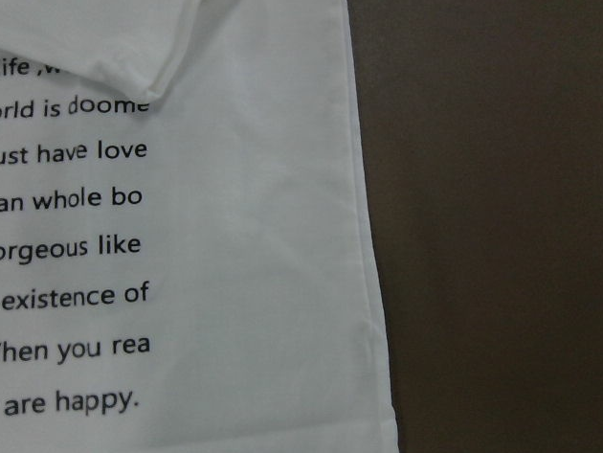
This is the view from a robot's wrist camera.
The distance from the camera to point (125, 419) is 19.1cm.
Point (476, 404) is at a depth of 19.5cm.
The distance from the camera to point (227, 245) is 20.3cm.
